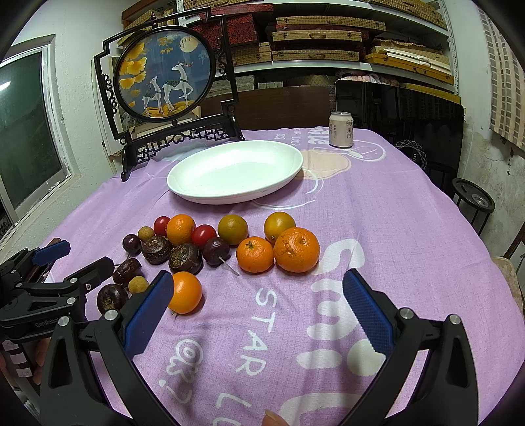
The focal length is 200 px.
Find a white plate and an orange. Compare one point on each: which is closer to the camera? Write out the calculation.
White plate: pixel (236, 172), depth ~ 39.4 cm
Orange: pixel (296, 249), depth ~ 17.8 cm
Compare the depths: 17.8 < 39.4
Answer: orange
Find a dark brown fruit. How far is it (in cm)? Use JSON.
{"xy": [184, 258], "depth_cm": 19.9}
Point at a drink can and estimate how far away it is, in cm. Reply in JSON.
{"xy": [341, 122], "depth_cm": 43.3}
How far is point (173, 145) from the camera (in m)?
0.567
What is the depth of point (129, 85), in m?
0.399
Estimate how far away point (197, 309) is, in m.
0.170
